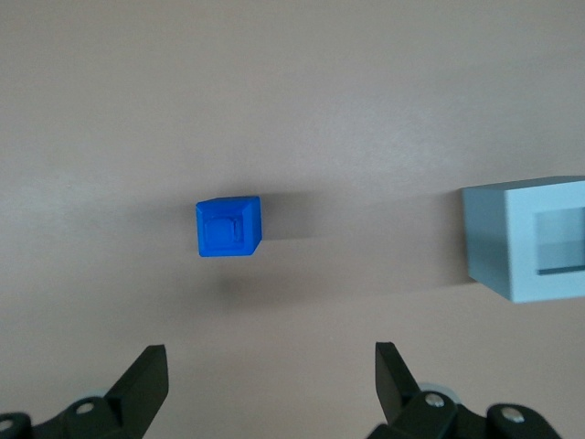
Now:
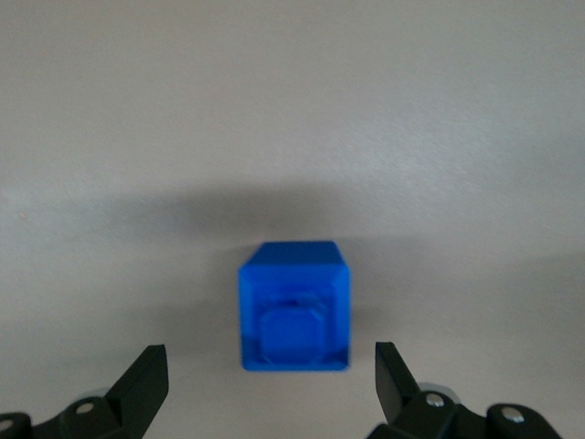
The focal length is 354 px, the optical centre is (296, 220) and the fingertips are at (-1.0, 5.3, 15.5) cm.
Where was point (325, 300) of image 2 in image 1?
[238, 217]
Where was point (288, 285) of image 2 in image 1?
[220, 211]
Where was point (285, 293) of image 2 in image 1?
[218, 214]
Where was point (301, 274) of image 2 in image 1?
[227, 205]
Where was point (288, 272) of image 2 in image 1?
[221, 204]
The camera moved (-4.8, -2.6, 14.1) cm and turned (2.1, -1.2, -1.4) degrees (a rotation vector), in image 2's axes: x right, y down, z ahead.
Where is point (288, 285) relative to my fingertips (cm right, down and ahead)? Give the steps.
Match in image 1: (220, 211)
Lens distortion: small
Corrected for the turn = (220, 211) rotated by (-2.1, 1.2, 1.4) degrees = (228, 222)
Shift in y = 222 - 285 = -63 px
Pixels from centre = 222 - 220 = 2 px
Depth = (focal length × move down - pixels from centre × move ahead) / shift = (354 × (-2.6) - 2 × 14.1) / (-63) = (-920.4 - 28.2) / (-63) = -948.6 / (-63) = 15.1 cm
Right of the camera = (x - centre x) × depth / focal length = (288 - 296) × 15.1 / 354 = -0.3 cm
Down from the camera = (y - centre y) × depth / focal length = (285 - 220) × 15.1 / 354 = 2.8 cm
From the fingertips = (right, down, depth) - fingertips = (-0.3, 2.8, 15.1) - (-1.0, 5.3, 15.5) = (0.7, -2.5, -0.4) cm
Between the fingers? no
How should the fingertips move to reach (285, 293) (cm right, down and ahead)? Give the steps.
Match in image 1: (218, 214)
Lens distortion: small
Corrected for the turn = (218, 214) rotated by (-2.1, 1.2, 1.4) degrees = (226, 225)
Shift in y = 225 - 293 = -68 px
Pixels from centre = 225 - 220 = 5 px
Depth = (focal length × move down - pixels from centre × move ahead) / shift = (354 × (-2.6) - 5 × 14.1) / (-68) = (-920.4 - 70.5) / (-68) = -990.9 / (-68) = 14.6 cm
Right of the camera = (x - centre x) × depth / focal length = (285 - 296) × 14.6 / 354 = -0.5 cm
Down from the camera = (y - centre y) × depth / focal length = (293 - 220) × 14.6 / 354 = 3.0 cm
From the fingertips = (right, down, depth) - fingertips = (-0.5, 3.0, 14.6) - (-1.0, 5.3, 15.5) = (0.5, -2.3, -0.9) cm
Between the fingers? no
